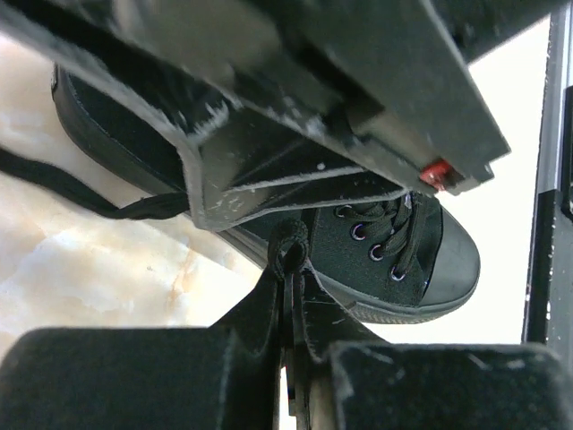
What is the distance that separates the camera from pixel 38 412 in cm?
3.1

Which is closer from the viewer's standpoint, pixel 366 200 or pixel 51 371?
pixel 51 371

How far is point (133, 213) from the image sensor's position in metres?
0.172

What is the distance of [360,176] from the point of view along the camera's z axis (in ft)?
0.371

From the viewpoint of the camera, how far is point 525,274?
0.366 meters

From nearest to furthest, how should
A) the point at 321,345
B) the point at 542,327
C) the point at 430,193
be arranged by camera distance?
the point at 321,345 → the point at 430,193 → the point at 542,327

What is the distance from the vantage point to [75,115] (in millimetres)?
144

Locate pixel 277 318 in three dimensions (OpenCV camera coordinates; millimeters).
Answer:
(-2, 24, 91)

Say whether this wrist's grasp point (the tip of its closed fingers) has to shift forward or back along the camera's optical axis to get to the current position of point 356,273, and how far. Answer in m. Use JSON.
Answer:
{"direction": "forward", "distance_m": 0.048}

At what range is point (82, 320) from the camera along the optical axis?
155mm

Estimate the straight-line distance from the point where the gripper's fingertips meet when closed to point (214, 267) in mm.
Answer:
56

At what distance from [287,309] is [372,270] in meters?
0.114

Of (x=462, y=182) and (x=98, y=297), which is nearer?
(x=462, y=182)

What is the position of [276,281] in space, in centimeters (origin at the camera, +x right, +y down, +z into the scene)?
(-0.3, 2.0, 11.9)

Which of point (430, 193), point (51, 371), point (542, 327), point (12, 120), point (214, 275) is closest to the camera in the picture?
point (51, 371)

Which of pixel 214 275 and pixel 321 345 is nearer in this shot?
pixel 321 345

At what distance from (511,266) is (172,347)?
0.389 m

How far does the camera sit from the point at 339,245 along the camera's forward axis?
0.193 m

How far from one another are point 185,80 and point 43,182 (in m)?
0.124

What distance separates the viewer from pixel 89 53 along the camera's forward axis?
4.9 centimetres

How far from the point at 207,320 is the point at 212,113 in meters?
0.138

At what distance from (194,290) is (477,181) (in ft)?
0.446

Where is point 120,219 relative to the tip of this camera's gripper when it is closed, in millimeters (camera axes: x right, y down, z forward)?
(-74, -18, 21)

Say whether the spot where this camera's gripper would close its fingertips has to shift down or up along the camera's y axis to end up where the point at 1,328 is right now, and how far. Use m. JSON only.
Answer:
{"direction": "down", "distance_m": 0.022}

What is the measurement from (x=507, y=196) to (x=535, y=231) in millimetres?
70

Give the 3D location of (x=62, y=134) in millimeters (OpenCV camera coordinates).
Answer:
(-94, -34, 163)

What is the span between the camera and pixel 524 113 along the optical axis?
0.426 metres
